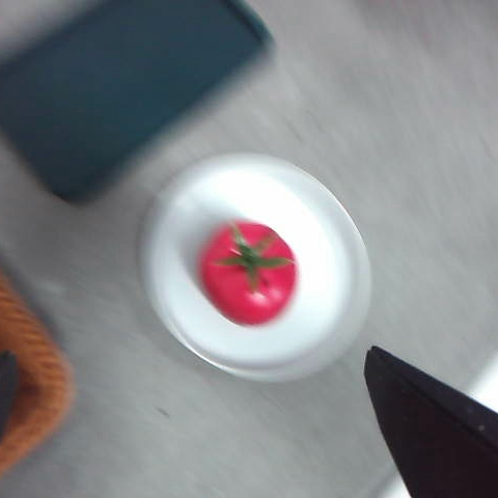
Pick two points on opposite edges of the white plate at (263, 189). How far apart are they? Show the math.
True size ≈ 18.7 cm
Edges: (178, 338), (335, 198)
Size in the image = √((335 - 178)² + (338 - 198)²) = 210 px
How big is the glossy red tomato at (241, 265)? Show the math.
True size ≈ 7.8 cm
Edges: (212, 236), (283, 307)
Size in the image = √((283 - 212)² + (307 - 236)²) = 100 px
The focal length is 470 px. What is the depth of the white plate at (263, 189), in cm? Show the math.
Distance from the camera = focal length · true size / size in the image = 470 · 18.7 / 210 = 41.9 cm
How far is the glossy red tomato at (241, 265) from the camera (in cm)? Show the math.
Distance from the camera = focal length · true size / size in the image = 470 · 7.8 / 100 = 36.7 cm
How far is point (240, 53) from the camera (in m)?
0.476
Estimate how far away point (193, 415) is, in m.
0.382
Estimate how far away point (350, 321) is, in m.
0.398
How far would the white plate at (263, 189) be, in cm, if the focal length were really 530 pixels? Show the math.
Distance from the camera = focal length · true size / size in the image = 530 · 18.7 / 210 = 47.2 cm
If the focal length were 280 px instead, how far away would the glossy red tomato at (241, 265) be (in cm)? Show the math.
Distance from the camera = focal length · true size / size in the image = 280 · 7.8 / 100 = 21.8 cm
